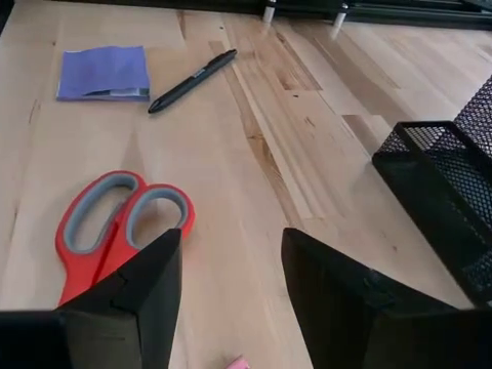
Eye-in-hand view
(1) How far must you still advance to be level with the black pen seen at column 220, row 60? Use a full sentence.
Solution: Along the tool axis, the black pen seen at column 220, row 60 sits beyond the tool tip by 266 millimeters.
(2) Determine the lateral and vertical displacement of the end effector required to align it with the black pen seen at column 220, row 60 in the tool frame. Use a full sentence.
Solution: To center the black pen seen at column 220, row 60 on the tool axis, the gripper moves 5 millimeters right and 55 millimeters up.
